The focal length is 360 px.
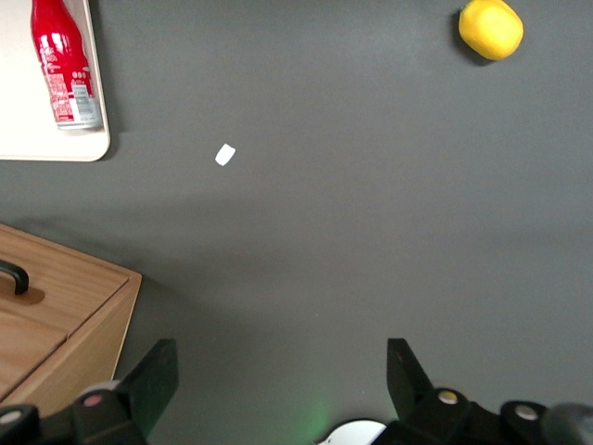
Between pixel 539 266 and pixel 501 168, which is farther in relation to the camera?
pixel 539 266

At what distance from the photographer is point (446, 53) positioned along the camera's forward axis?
17.92 inches

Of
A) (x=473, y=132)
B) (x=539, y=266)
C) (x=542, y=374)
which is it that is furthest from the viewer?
(x=542, y=374)

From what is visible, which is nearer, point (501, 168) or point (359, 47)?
point (359, 47)

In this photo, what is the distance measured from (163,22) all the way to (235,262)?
340 mm

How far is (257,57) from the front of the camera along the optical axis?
458 millimetres

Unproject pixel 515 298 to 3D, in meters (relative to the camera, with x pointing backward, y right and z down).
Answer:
(-0.572, 0.347, 0.122)

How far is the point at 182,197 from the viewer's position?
51.9 centimetres

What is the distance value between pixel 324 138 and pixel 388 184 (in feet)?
0.37

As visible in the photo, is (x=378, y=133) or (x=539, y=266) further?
(x=539, y=266)

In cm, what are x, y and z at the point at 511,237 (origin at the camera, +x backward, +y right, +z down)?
(-53.8, 32.0, 2.3)

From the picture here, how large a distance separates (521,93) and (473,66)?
76 millimetres

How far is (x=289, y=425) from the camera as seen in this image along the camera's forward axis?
66.2cm

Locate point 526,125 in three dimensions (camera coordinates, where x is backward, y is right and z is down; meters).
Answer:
(-0.484, 0.309, -0.133)

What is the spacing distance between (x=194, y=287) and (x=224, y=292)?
4.9 centimetres

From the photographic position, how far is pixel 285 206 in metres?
0.52

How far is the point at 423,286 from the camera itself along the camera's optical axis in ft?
1.86

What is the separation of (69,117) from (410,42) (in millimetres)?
436

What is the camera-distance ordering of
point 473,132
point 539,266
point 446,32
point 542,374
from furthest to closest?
point 542,374, point 539,266, point 473,132, point 446,32

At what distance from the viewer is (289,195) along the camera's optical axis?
0.52 m

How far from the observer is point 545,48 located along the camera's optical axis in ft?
1.49

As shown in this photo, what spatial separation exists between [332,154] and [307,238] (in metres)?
0.13

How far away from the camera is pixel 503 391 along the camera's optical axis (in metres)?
0.64
